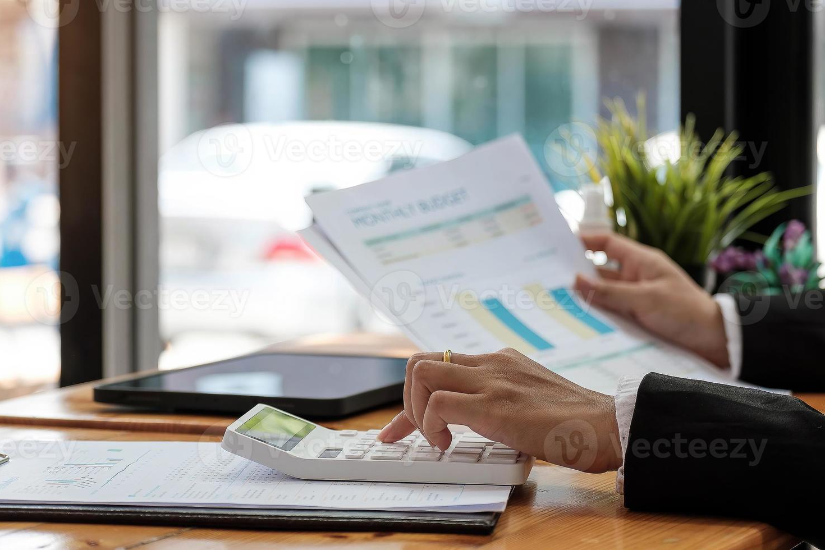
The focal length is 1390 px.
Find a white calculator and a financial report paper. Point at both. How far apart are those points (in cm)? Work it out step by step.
White calculator: pixel (368, 452), depth ≈ 67.5 cm
Financial report paper: pixel (188, 481), depth ≈ 65.7 cm
Gap in the image plane ≈ 8.6 cm
Depth gap = 67.5 − 65.7 = 1.8 cm
Straight-line distance = √(gap in the image plane² + depth gap²) = √(8.6² + 1.8²) = 8.8 cm
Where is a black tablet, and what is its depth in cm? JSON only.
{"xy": [267, 384], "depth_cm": 89.5}
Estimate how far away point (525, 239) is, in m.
0.99
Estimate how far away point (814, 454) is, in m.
0.63
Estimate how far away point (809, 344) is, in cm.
95.5
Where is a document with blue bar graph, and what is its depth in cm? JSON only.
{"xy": [485, 267], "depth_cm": 95.1}
